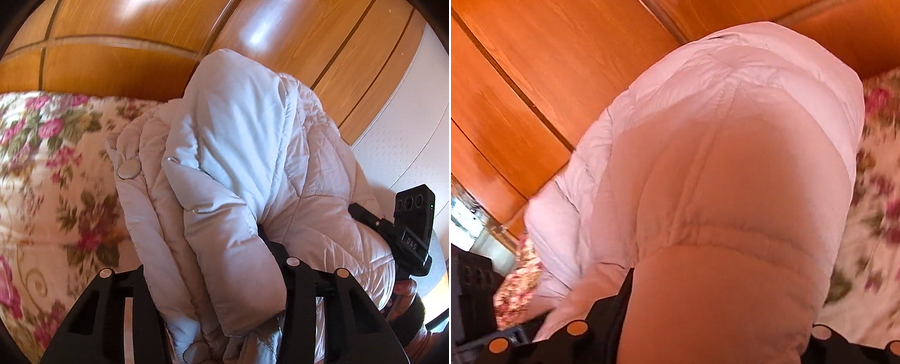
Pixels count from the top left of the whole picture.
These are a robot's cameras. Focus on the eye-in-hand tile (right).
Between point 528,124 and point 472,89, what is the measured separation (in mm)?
250

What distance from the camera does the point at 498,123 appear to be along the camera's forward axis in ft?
2.305

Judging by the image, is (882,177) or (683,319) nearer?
(683,319)

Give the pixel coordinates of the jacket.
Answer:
(720, 178)

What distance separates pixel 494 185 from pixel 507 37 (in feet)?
2.167

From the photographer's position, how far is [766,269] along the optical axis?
75mm

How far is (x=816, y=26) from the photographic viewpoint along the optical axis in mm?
339

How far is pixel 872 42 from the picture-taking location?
31.5 cm

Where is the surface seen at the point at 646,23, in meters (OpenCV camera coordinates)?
(-0.053, -0.274, 0.423)

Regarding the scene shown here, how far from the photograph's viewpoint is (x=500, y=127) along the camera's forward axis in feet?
2.337

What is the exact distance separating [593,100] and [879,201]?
0.547 m

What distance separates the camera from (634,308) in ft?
0.257

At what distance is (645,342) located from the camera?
0.225 ft

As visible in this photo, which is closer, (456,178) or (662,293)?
(662,293)

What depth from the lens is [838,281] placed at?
153mm

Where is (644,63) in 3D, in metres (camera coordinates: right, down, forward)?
(-0.058, -0.218, 0.478)

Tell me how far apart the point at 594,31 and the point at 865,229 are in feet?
1.700

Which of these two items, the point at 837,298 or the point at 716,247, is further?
the point at 837,298
